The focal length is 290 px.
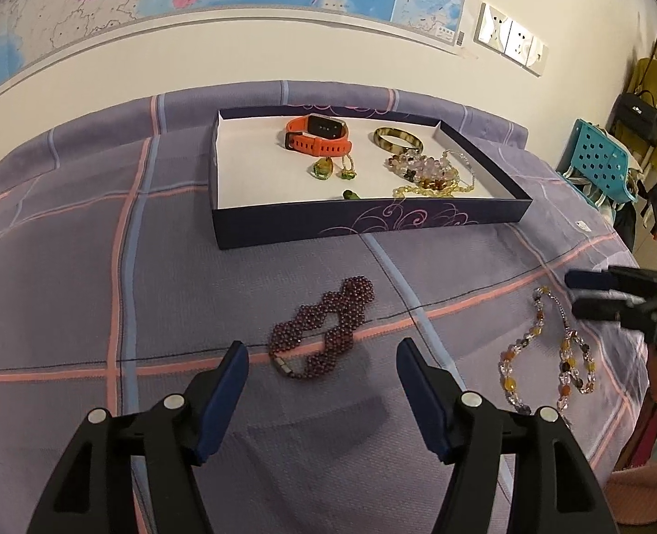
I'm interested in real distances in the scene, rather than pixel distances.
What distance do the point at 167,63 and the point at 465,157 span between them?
0.402 m

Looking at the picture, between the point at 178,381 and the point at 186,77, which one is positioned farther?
the point at 186,77

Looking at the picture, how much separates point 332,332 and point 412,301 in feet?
0.180

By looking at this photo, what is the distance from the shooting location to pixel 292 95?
0.328 meters

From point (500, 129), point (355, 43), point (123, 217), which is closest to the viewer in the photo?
point (123, 217)

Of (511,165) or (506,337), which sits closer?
(506,337)

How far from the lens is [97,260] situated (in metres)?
0.144

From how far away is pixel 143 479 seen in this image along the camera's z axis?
0.077 meters

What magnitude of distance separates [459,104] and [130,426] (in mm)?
592

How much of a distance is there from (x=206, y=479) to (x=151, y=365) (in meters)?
0.061

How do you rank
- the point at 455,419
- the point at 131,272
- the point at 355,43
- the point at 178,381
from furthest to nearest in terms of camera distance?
the point at 355,43, the point at 131,272, the point at 178,381, the point at 455,419

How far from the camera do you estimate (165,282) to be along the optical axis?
0.483ft

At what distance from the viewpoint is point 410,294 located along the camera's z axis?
171 millimetres

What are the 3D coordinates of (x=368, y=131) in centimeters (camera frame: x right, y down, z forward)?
(4.9, -16.7, 32.1)

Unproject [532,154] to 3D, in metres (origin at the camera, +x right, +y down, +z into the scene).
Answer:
(0.437, -0.241, 0.457)

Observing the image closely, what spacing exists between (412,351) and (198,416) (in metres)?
0.079

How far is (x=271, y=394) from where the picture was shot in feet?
0.389

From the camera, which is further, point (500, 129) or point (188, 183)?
point (500, 129)

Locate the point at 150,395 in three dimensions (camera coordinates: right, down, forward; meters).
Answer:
(-0.083, 0.060, 0.104)

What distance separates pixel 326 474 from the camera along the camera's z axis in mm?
98

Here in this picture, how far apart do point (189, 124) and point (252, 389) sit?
13.07 inches

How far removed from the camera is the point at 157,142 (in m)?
0.247

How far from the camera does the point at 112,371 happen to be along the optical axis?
106 mm
